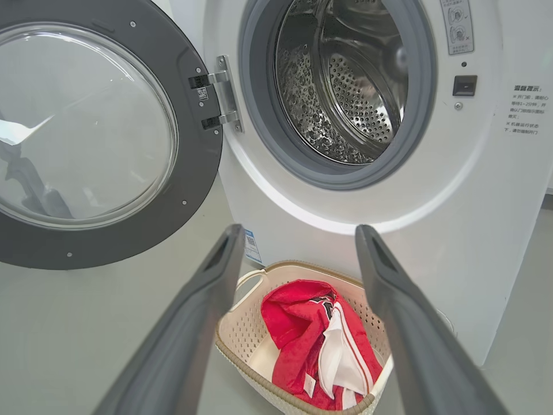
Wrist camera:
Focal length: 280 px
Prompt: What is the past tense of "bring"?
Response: Brought

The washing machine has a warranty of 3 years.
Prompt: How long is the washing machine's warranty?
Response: The washing machine's warranty is 3 years.

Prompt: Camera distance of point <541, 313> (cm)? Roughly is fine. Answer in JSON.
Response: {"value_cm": 54}

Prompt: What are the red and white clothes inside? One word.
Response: Basket

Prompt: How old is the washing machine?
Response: The photo can't show how old the washing machine is.

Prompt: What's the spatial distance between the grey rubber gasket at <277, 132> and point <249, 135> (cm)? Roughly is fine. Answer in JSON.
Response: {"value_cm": 6}

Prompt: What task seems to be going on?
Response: Doing laundry

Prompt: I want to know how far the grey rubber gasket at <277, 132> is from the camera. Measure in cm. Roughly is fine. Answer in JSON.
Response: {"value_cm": 56}

